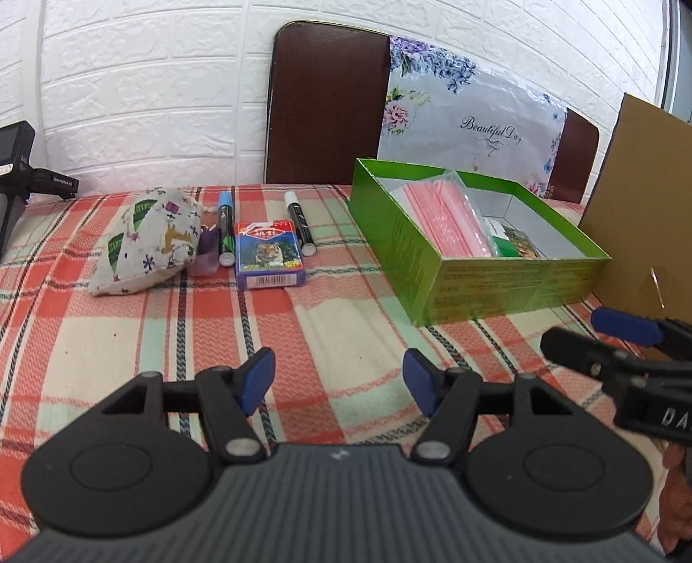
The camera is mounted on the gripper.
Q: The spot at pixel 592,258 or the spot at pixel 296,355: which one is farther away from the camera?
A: The spot at pixel 592,258 sits farther back.
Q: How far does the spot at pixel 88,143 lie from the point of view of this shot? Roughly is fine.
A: I'd estimate 13 inches.
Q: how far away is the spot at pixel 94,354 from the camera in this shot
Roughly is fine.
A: Somewhere near 7 inches.
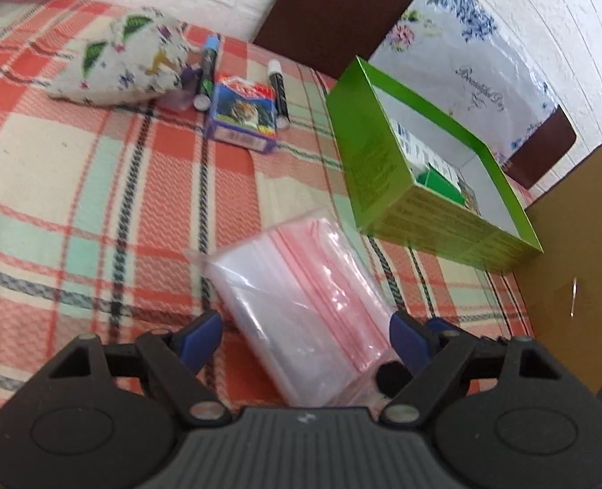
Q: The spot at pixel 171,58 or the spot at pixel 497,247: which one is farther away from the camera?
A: The spot at pixel 497,247 sits farther back.
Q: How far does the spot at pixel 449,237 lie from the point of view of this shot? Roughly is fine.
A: I'd estimate 11 inches.
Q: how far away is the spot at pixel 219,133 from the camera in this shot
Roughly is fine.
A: Somewhere near 9 inches.
